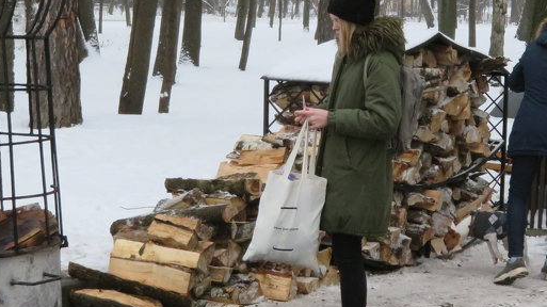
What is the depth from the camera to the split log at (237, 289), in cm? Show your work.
Opposite edges: (209, 289), (261, 296)
Actual size parallel to the image plane ≈ 29.5 cm
Apparent size = sqrt((261 - 209)^2 + (296 - 289)^2) = 52 px
Focal length ≈ 1190 px
Distance from the camera = focal length * actual size / apparent size = 1190 * 29.5 / 52 = 675.1 cm
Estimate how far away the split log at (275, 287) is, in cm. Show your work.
Opposite edges: (254, 277), (297, 278)
Actual size parallel to the image plane ≈ 24.7 cm
Apparent size = sqrt((297 - 254)^2 + (278 - 277)^2) = 43 px
Distance from the camera = focal length * actual size / apparent size = 1190 * 24.7 / 43 = 683.6 cm
